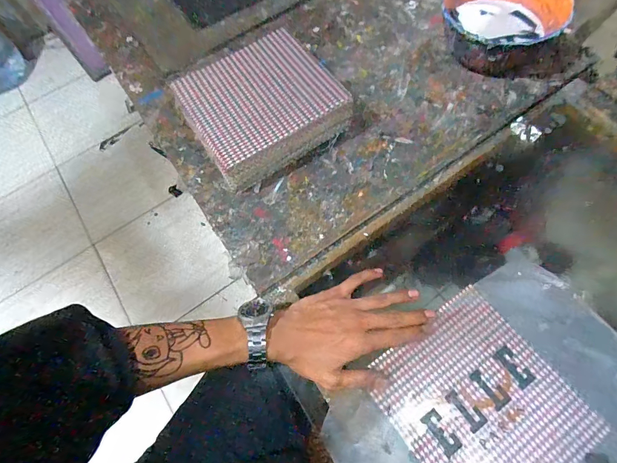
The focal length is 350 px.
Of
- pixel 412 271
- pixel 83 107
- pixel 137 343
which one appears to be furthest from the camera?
pixel 83 107

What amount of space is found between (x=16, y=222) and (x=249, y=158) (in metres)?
1.27

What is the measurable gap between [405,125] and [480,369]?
1.111ft

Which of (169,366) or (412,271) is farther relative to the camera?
(412,271)

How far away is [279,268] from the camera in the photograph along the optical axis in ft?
1.47

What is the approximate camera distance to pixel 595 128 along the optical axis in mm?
503

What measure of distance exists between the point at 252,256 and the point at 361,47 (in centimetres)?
39.2

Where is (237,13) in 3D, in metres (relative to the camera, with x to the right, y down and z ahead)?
(-0.129, -0.394, 0.639)

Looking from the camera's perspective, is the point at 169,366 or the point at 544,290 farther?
the point at 544,290

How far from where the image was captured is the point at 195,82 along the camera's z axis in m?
0.48

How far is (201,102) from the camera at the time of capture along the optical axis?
0.47 m

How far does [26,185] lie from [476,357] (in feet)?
4.90

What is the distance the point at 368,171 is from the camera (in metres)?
0.49

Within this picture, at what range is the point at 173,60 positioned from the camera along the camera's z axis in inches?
23.15

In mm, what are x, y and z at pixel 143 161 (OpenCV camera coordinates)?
(-591, -251, 1272)

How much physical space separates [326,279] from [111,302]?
2.882 ft

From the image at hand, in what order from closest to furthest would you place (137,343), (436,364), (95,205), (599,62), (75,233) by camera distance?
(137,343) < (436,364) < (599,62) < (95,205) < (75,233)

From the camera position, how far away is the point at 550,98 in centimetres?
52.6

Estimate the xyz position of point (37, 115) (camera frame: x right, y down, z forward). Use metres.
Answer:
(-0.970, -0.415, 1.268)

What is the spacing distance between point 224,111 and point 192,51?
21.1 cm

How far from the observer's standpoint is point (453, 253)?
443mm

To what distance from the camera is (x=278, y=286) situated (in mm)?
443
